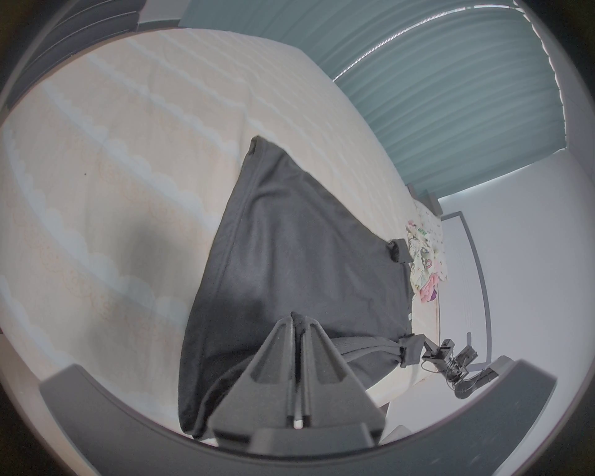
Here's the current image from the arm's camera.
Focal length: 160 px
What is the depth value of pixel <147, 225>, in centimetres? Answer in JSON.

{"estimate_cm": 9.2}

Depth estimate for pixel <346, 100>, please. In centimetres, please. Answer in JSON.

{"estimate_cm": 76.1}

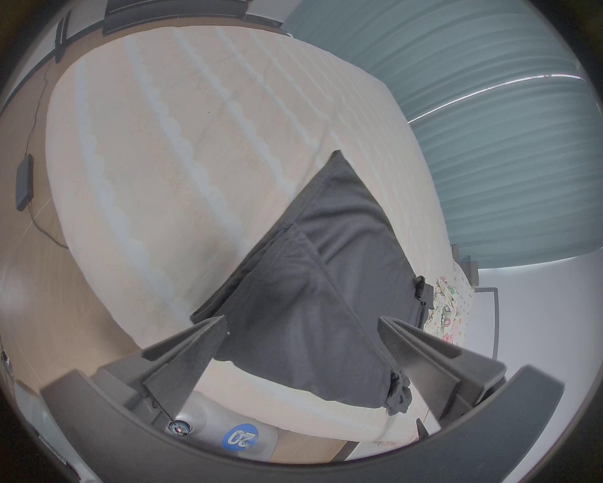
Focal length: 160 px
What is the depth value of pixel <397, 147>, in centimetres? Answer in JSON.

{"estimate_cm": 48.4}

Depth estimate for pixel <334, 278>, please. In centimetres, please. Answer in JSON.

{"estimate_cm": 20.3}

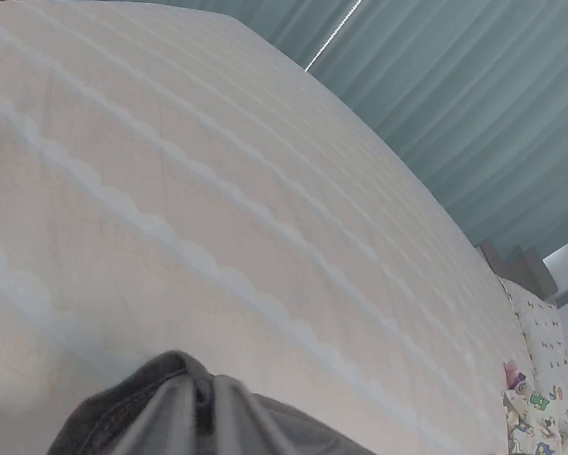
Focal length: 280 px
What is the depth value of pixel <98, 229>, in centimetres? Answer in JSON.

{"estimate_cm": 12.8}

Depth estimate for pixel <289, 293>, please. In centimetres, please. Answer in JSON.

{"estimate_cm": 20.1}

